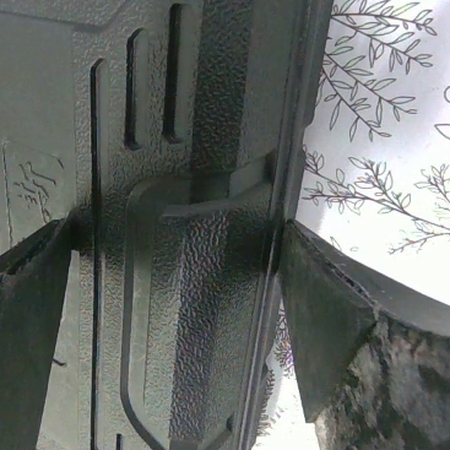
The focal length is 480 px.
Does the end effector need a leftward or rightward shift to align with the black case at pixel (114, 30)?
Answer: Left.
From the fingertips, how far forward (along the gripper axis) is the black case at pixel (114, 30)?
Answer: 1.4 centimetres.
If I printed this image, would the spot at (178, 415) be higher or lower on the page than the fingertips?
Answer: Lower.
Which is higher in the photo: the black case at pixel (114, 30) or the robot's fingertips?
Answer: The black case at pixel (114, 30).
